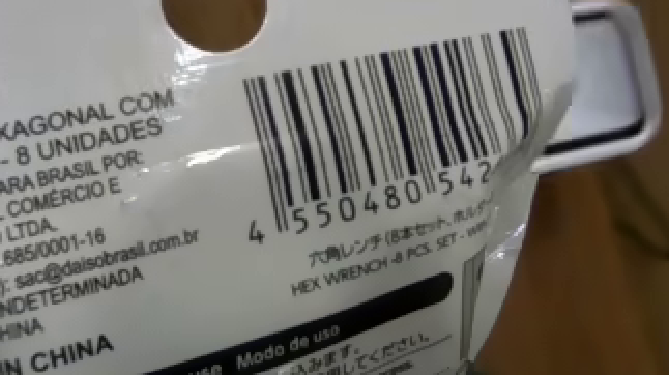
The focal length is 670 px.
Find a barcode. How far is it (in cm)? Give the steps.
Location: (373, 119)
Edges: (383, 53), (412, 176)
Size in pixels = √((412 − 383)² + (176 − 53)²) = 126 px
Real size ≈ 1.3 cm
Depth = focal length × real size ÷ size in pixels = 670 × 1.3 ÷ 126 = 6.9 cm
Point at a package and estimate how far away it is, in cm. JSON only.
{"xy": [148, 231], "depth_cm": 6.1}
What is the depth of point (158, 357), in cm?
6.3
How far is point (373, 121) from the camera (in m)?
0.067
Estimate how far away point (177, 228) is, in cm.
6.2
